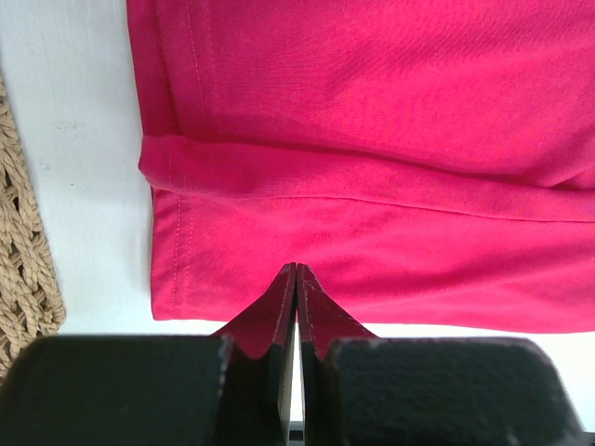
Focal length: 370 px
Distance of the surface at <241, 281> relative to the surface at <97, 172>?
Approx. 9.5 cm.
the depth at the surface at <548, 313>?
Approx. 25.5 cm.
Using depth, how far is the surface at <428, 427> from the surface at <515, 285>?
Approx. 23.6 cm.
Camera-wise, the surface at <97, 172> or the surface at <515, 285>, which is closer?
The surface at <97, 172>.
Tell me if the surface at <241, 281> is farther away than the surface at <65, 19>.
Yep.
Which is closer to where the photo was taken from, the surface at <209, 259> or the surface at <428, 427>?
The surface at <428, 427>.
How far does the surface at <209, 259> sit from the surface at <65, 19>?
Approx. 12.5 cm.
